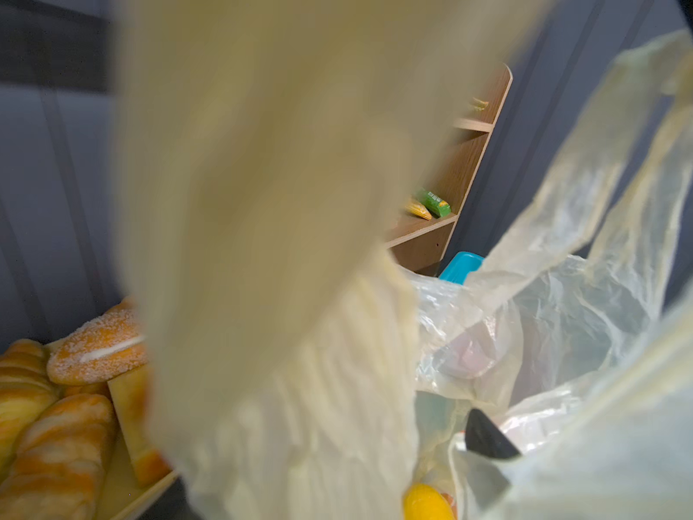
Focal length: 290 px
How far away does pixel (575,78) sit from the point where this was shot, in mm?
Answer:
459 millimetres
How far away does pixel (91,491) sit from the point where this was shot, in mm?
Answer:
238 millimetres
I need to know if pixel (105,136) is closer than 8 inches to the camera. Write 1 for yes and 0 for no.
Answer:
0
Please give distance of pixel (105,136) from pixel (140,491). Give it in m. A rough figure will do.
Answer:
0.33 metres
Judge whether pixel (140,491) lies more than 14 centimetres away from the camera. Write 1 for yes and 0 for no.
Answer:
1
